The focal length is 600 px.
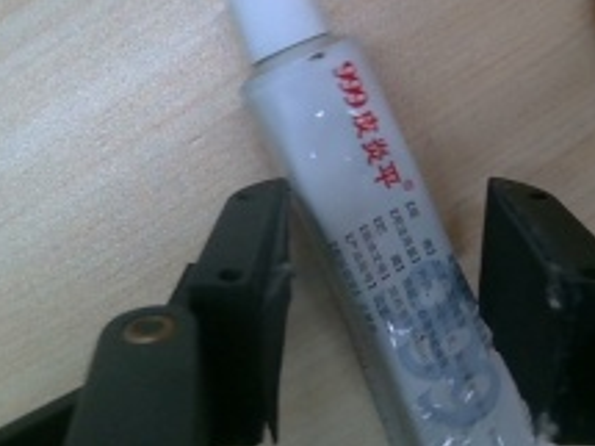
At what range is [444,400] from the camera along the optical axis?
4.07 inches

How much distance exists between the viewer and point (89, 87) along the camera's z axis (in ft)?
0.364

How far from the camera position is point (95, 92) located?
0.111 metres

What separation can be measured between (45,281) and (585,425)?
94 millimetres

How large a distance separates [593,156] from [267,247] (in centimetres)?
7.5

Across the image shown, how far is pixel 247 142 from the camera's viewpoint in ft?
0.373

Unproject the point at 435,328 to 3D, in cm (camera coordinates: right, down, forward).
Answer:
(2.4, 1.8, 10.3)

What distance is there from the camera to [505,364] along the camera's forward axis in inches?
3.51

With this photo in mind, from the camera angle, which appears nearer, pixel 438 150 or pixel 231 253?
pixel 231 253

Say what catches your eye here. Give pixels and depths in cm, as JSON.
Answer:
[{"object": "white tube", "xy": [352, 150], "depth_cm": 9.9}]

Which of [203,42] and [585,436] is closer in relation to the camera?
[585,436]

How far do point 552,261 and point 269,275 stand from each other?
0.035 meters

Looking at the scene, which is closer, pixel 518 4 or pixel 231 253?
pixel 231 253

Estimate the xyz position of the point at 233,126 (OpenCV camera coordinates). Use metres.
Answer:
(-0.012, -0.018, 0.113)

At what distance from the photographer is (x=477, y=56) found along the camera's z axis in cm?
11.3

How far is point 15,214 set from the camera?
11.4 cm

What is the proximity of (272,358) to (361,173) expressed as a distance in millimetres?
36

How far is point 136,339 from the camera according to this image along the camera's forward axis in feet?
0.223
